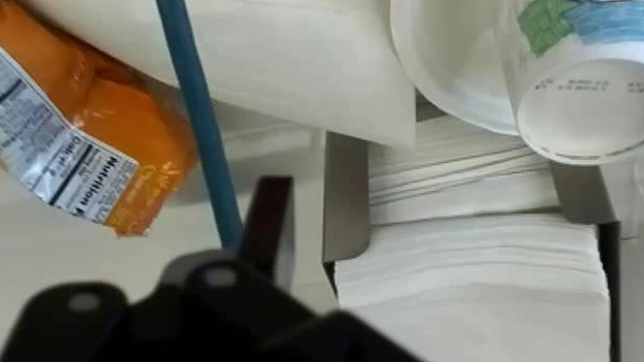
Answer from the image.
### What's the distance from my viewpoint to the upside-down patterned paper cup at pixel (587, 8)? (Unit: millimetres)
269 millimetres.

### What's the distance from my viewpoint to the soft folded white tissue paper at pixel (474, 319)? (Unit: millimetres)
362 millimetres.

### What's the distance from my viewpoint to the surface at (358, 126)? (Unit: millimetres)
354 millimetres.

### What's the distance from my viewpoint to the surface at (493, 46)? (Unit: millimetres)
365 millimetres.

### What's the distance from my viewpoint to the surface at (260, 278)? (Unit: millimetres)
117 millimetres.

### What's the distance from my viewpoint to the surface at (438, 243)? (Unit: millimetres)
356 millimetres.

